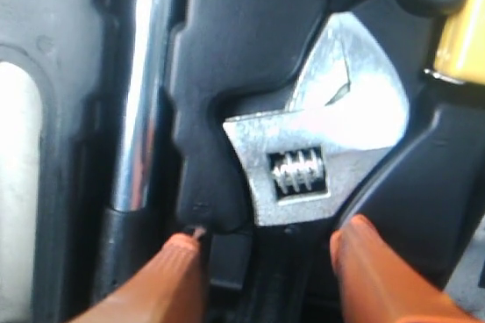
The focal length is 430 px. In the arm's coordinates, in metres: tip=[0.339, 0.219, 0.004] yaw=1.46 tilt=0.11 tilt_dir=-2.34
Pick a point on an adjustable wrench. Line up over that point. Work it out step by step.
Adjustable wrench: pixel (324, 150)
Spot straight below the gripper: (277, 255)
Error right in the image ≈ 0.011 m
Error up in the image ≈ 0.032 m
Image right, in the arm's axes = (cos(yaw), sin(yaw)) = (cos(1.46), sin(1.46)) = (0.111, 0.994)
Image up, in the arm's axes = (-sin(yaw), cos(yaw)) = (-0.994, 0.111)
Move = error right × image right + error up × image up = 0.011 × (0.111, 0.994) + 0.032 × (-0.994, 0.111) = (-0.031, 0.014) m
Goal = tip + move = (0.339, 0.219) + (-0.031, 0.014) = (0.308, 0.233) m
Length of the move = √((-0.031)² + 0.014²) = 0.034 m
Lined up before the move (within 0.02 m)? 0.034 ≥ 0.02, so no
